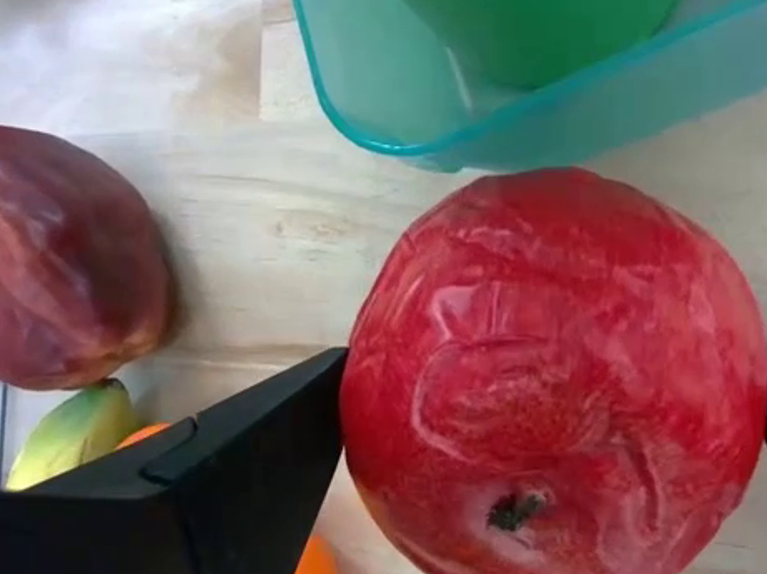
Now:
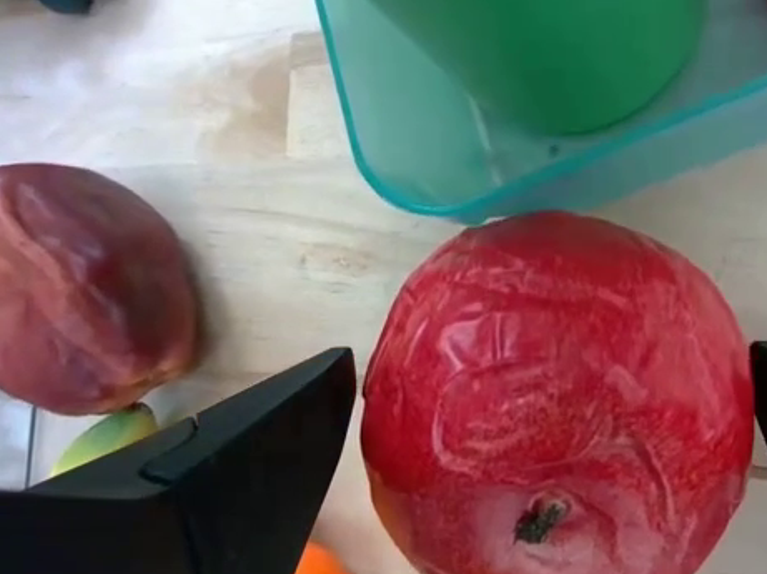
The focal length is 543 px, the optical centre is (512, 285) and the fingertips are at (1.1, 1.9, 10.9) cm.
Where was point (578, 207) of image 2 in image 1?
[565, 156]
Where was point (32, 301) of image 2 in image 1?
out of view
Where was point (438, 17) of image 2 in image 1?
out of view
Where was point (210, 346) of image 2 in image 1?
[184, 320]
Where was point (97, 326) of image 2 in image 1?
[60, 296]
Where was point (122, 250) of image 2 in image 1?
[86, 217]
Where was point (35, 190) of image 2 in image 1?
out of view
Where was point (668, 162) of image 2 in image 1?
[654, 106]
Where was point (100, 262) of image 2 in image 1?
[62, 228]
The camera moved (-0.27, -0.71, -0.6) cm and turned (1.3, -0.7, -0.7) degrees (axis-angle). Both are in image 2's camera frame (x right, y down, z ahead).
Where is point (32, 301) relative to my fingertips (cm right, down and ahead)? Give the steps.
Match in image 1: out of view, so can't triangulate
Depth ~ 14.7 cm
Right of the camera ~ -13.2 cm
Down from the camera ~ 0.5 cm
Offset = (right, down, depth) - fingertips = (-13.2, 0.5, 14.7) - (1.1, 1.9, 10.9) = (-14.3, -1.4, 3.8) cm
Would closing now pinch that exact spot? no
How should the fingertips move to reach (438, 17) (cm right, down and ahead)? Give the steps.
Match in image 1: out of view, so can't triangulate
Depth ~ 8.9 cm
Right of the camera = (x - centre x) * depth / focal length = (438 - 512) * 8.9 / 543 = -1.2 cm
Down from the camera = (y - centre y) * depth / focal length = (17 - 285) * 8.9 / 543 = -4.4 cm
Offset = (right, down, depth) - fingertips = (-1.2, -4.4, 8.9) - (1.1, 1.9, 10.9) = (-2.3, -6.3, -2.0) cm
Would closing now pinch that exact spot? no
